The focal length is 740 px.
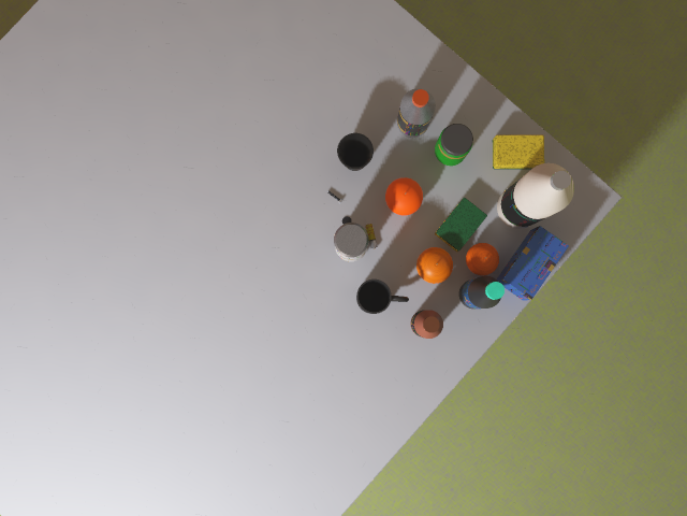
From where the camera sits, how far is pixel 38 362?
1495 millimetres

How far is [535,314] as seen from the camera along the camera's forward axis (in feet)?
6.89

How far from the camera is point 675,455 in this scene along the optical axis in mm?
2066

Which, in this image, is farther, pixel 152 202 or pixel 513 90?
pixel 513 90

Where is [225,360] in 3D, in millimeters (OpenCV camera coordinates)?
(-238, 207, 1491)

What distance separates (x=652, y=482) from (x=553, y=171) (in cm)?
124.0

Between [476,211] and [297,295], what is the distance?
1.303 feet

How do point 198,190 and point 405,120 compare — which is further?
point 198,190

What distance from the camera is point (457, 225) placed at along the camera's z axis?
1477mm

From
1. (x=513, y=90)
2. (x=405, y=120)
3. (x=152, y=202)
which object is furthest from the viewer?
(x=513, y=90)

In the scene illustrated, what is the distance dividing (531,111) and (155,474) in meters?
1.43

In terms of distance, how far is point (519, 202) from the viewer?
1327 mm

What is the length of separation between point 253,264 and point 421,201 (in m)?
0.36

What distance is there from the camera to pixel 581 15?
2166 mm

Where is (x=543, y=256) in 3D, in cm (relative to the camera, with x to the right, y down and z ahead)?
(38.7, -0.3, 142.4)

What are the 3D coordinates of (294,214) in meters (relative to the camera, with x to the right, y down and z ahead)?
(-0.100, -0.089, 1.513)

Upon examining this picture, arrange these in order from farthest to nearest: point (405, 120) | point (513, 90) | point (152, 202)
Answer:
1. point (513, 90)
2. point (152, 202)
3. point (405, 120)

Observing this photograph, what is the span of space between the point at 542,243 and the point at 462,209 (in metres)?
0.17

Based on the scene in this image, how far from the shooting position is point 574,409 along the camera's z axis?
2079 millimetres

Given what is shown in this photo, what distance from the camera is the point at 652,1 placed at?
2.17m

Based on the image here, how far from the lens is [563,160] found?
1515 mm

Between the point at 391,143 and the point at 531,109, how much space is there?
795 mm
